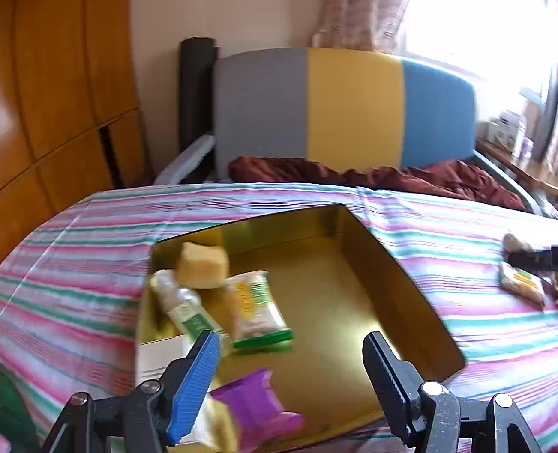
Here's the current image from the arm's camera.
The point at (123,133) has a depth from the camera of 1.069 m.
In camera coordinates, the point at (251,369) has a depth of 0.230 m.
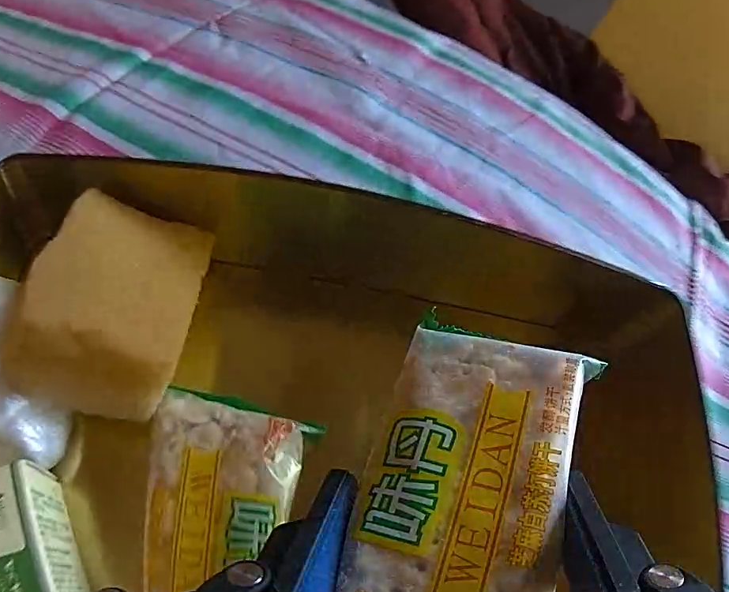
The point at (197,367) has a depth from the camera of 0.170 m.
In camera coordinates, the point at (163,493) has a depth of 0.126 m.
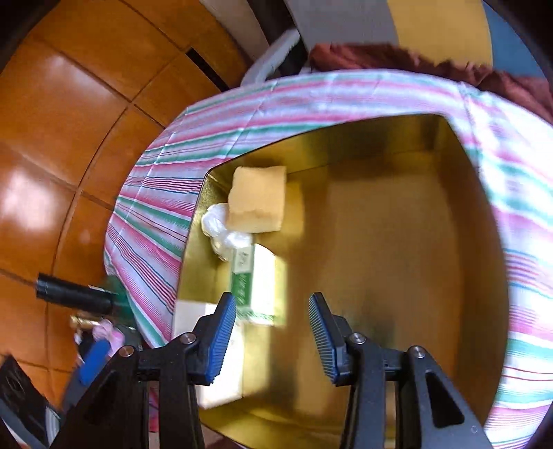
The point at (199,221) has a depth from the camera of 0.236 m.
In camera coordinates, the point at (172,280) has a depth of 0.293 m.
